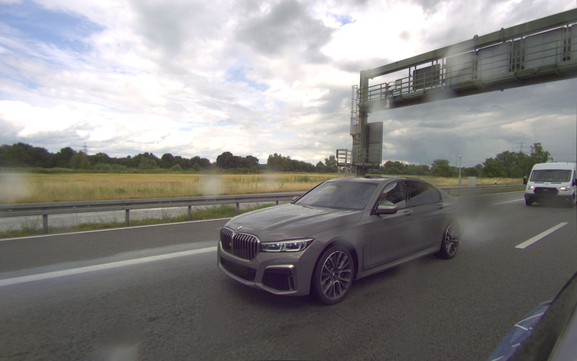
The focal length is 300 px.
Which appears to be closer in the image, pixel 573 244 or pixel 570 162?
pixel 573 244

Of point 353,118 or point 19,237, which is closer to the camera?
point 19,237

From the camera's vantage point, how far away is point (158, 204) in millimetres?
9831

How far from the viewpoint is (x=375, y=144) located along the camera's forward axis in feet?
74.1

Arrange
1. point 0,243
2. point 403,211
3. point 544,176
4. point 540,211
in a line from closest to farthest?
1. point 403,211
2. point 0,243
3. point 540,211
4. point 544,176

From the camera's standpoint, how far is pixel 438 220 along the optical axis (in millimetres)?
5111

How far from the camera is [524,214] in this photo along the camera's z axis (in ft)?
38.8

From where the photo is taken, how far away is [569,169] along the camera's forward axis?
54.8 feet

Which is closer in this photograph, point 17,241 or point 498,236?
point 17,241

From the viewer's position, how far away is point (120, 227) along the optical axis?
27.4 ft

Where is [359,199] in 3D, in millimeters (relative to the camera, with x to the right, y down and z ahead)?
(1437, 409, 5741)

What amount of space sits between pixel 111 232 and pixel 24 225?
3066 millimetres

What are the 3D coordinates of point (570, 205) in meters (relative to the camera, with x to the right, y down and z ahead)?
(15.08, 1.46, 15.76)

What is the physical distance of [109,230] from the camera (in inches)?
311

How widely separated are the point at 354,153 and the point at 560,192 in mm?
11332

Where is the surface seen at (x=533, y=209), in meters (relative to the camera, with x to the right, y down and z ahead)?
(11.59, 1.45, 13.88)

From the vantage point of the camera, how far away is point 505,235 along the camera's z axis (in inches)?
297

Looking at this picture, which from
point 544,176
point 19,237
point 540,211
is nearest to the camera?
point 19,237

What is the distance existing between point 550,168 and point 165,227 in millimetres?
19989

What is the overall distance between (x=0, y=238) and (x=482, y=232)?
11.9 metres

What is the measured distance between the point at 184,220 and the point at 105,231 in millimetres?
2524

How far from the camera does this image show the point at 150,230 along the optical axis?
26.1 ft

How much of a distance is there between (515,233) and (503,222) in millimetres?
2091
